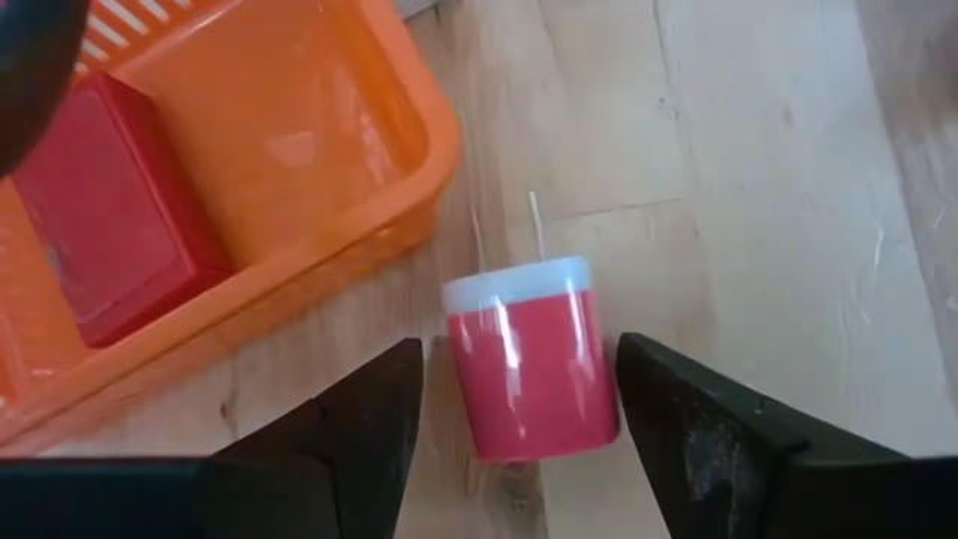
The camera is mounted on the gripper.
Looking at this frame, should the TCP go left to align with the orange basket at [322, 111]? Yep
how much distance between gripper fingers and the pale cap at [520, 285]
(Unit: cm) Roughly 2.7 cm.
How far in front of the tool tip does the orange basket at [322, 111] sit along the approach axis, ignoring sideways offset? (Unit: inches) The orange basket at [322, 111]: 1.5 in.
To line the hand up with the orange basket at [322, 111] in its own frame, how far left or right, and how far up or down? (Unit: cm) It's 5.3 cm to the left and 5.2 cm up in the gripper's frame.
